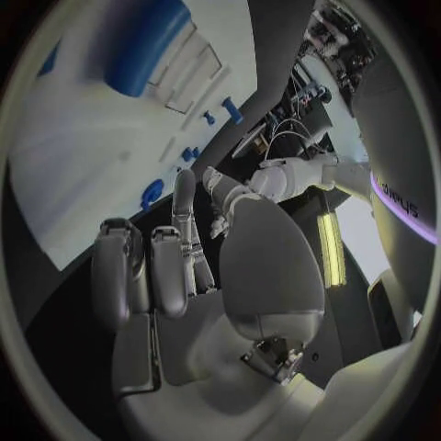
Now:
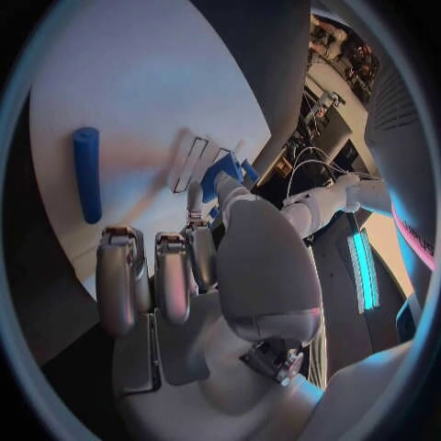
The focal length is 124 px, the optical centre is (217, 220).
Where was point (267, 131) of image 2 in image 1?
[255, 81]
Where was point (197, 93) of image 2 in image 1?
out of view
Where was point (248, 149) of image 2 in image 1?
[234, 89]
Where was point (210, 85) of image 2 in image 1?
out of view
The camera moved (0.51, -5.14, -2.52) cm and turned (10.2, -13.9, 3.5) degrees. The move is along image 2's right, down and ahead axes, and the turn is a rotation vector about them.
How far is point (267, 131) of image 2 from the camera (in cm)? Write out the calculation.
Same point in image 1: (255, 81)
Lens distortion: too large to triangulate
Depth by eye ~ 24.4 cm
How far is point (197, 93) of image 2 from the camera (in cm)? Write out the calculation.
Same point in image 1: out of view, so can't triangulate
Depth by eye ~ 7.7 cm
